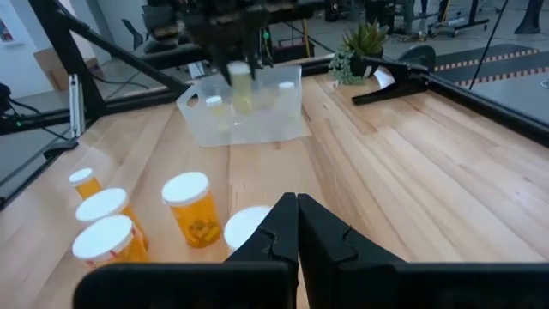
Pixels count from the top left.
Whats the length of the white-capped amber medicine bottle at (187, 196)
Round it.
Answer:
That's around 3 inches.
i wonder if the white-capped amber medicine bottle at (187, 196) is wider than 3.1 inches
Answer:
No.
Tell me how far into the scene the bottle cap at (105, 237) sits, measured from the camera. Round it.
Answer:
9 inches.
Estimate depth: the white-capped amber medicine bottle at (187, 196). Round it.
Answer:
The camera is 10 inches from the white-capped amber medicine bottle at (187, 196).
